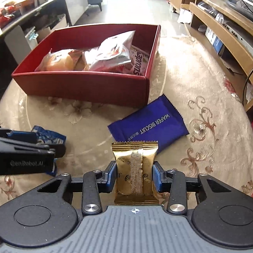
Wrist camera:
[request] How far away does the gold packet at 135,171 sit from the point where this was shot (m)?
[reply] 0.127
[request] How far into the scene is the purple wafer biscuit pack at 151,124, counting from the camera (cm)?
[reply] 20.2
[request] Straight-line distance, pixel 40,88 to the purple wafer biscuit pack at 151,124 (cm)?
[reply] 21.6
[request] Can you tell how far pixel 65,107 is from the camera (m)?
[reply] 0.242
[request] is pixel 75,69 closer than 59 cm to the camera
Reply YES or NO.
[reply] YES
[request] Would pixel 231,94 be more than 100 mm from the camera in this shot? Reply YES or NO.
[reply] YES
